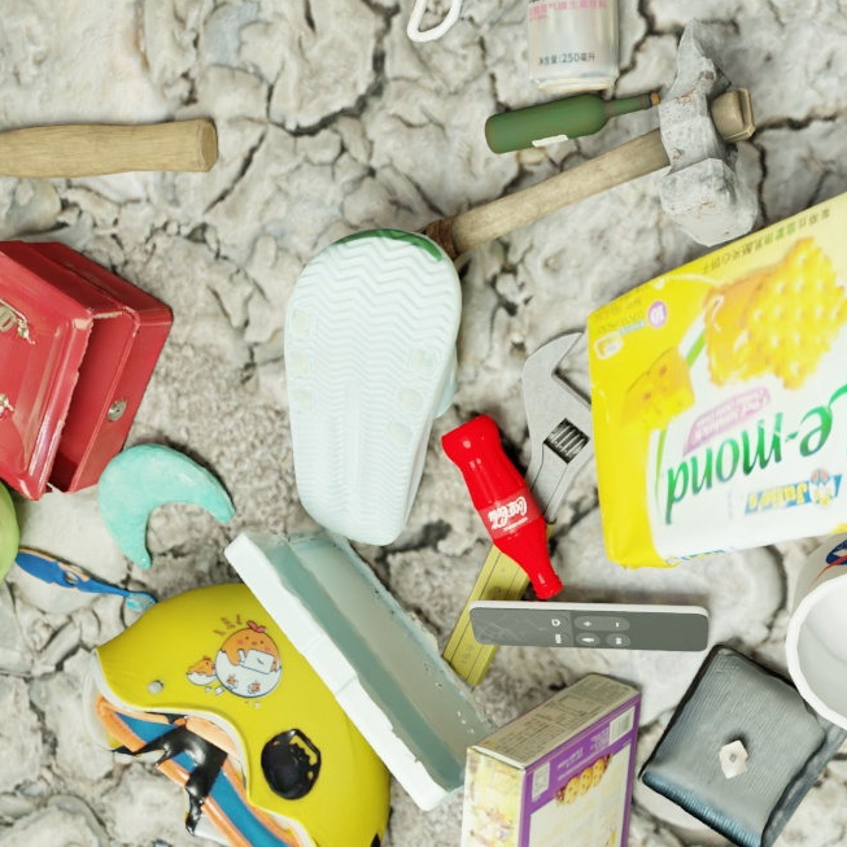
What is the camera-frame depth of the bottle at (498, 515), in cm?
74.4
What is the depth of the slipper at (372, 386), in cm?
74.9
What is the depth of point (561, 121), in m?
0.706
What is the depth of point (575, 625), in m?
0.743
